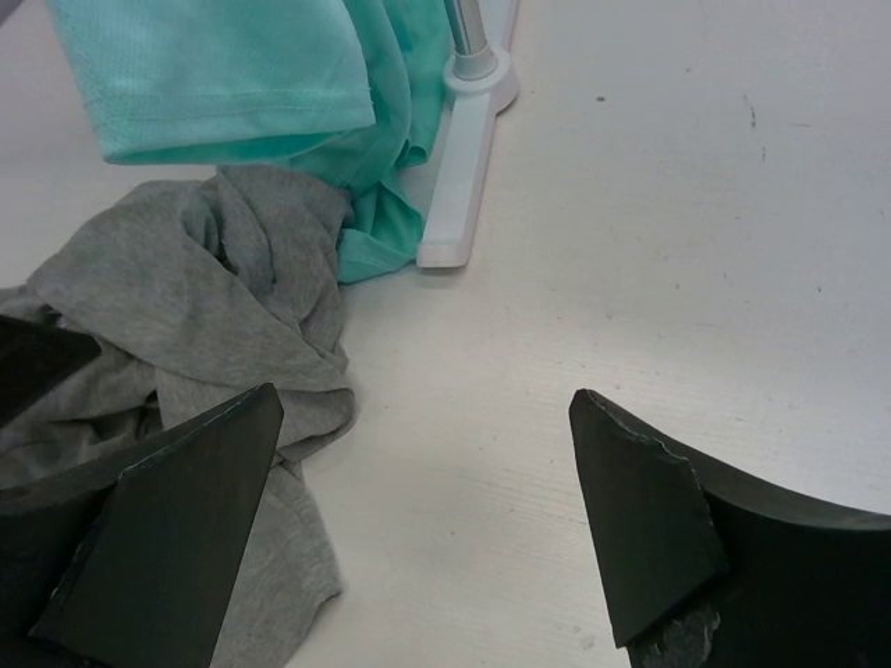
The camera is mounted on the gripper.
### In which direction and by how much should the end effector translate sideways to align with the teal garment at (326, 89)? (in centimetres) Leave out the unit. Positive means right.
-4.2

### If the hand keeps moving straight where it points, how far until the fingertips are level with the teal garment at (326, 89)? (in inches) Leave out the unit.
5.2

